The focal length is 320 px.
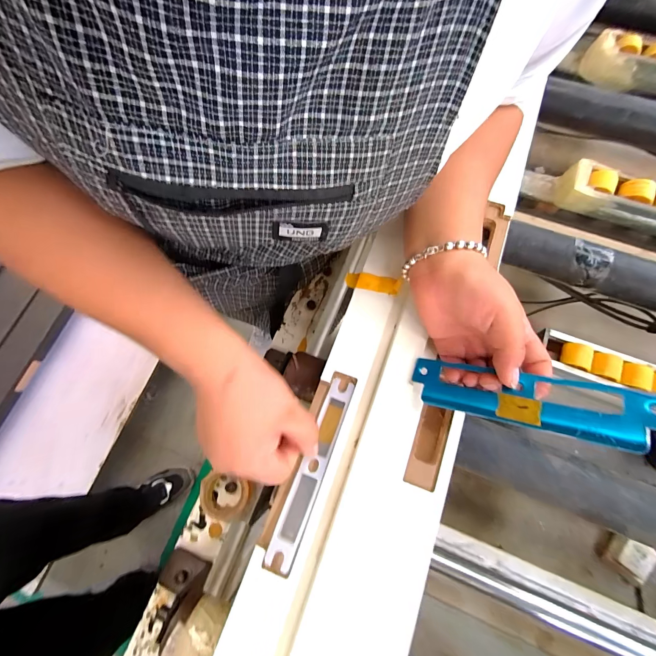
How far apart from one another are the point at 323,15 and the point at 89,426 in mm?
1282

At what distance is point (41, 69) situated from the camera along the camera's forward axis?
0.461ft

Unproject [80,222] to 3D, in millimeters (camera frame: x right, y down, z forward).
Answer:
(-172, -75, 229)

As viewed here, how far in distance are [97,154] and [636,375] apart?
48.5 centimetres

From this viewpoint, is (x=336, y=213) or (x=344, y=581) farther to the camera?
(x=344, y=581)

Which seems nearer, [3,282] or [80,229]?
[80,229]

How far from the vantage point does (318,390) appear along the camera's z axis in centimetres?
31.0

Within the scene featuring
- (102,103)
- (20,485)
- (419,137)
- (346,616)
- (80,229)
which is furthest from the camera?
(20,485)

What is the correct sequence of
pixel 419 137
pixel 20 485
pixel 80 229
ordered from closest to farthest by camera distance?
pixel 419 137 < pixel 80 229 < pixel 20 485

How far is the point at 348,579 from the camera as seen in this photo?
0.26m

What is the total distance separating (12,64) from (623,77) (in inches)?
28.75

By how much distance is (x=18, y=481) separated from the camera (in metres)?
1.04

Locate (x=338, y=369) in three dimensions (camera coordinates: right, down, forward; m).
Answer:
(0.011, 0.039, 0.309)

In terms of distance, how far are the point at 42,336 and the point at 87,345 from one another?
0.547 feet

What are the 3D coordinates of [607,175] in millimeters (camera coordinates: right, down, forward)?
(359, -196, 376)

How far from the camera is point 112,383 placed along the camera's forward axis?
109.9 centimetres

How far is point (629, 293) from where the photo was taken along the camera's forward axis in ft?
1.11

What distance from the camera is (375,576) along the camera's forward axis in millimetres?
262

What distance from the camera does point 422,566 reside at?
0.26 meters

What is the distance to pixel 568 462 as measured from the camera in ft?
0.97

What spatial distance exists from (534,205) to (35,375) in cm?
143.7

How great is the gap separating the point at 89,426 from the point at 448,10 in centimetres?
131.4

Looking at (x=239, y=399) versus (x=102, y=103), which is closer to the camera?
(x=102, y=103)
